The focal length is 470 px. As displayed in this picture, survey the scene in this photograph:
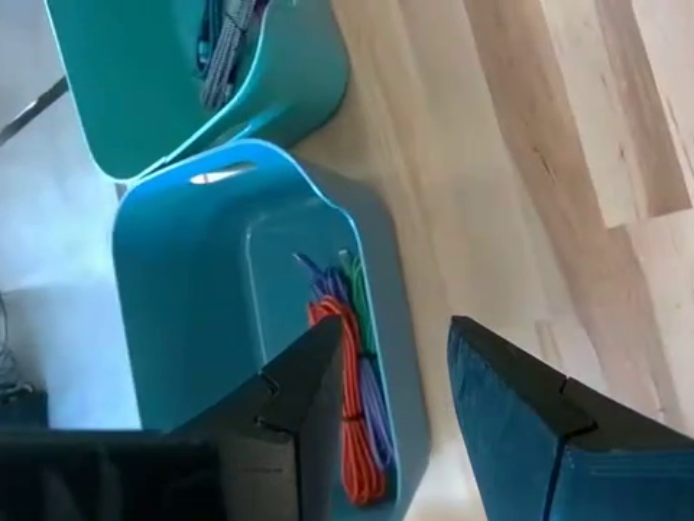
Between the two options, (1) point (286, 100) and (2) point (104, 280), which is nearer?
(1) point (286, 100)

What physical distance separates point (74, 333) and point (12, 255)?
0.688 meters

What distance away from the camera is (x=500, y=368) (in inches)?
3.06

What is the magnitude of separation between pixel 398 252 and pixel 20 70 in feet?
9.140

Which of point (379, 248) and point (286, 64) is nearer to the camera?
point (286, 64)

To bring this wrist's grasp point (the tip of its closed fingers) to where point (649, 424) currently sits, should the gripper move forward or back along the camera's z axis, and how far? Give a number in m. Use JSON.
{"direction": "back", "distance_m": 0.049}

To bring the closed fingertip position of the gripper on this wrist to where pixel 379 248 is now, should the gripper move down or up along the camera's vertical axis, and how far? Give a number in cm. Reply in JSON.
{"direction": "up", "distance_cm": 2.8}

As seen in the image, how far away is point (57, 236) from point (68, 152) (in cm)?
41.1

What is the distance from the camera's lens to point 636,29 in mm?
263

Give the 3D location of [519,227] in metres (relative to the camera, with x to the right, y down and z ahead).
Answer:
(0.114, -0.021, 0.305)

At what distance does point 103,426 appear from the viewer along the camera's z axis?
217.1 centimetres

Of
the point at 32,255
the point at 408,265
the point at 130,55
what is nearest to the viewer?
the point at 408,265

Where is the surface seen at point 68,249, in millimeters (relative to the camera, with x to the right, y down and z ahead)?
(-1312, -51, 2224)

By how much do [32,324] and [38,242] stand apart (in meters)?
0.446

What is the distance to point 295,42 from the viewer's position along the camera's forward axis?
0.933 feet

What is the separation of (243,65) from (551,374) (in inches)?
16.04

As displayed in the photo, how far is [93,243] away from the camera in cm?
210.8

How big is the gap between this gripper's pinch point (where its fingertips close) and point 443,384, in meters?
0.251

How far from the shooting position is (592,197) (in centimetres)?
28.1

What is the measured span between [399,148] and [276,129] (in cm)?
9.0

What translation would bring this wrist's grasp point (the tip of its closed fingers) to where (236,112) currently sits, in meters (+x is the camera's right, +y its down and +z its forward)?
(-0.077, -0.107, 0.166)

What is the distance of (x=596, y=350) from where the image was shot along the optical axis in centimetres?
28.6

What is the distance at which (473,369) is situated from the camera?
0.087 metres

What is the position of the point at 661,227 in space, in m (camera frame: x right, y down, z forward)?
(0.181, -0.019, 0.263)

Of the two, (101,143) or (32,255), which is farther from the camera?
(32,255)

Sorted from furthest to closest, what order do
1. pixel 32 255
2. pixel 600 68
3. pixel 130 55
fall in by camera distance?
1. pixel 32 255
2. pixel 130 55
3. pixel 600 68

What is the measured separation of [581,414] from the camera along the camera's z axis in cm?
6.2
